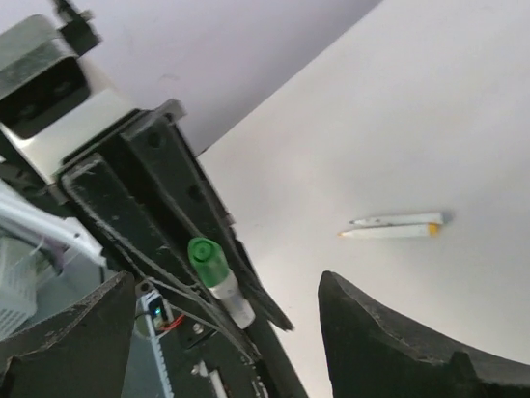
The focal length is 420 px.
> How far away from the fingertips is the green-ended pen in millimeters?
19
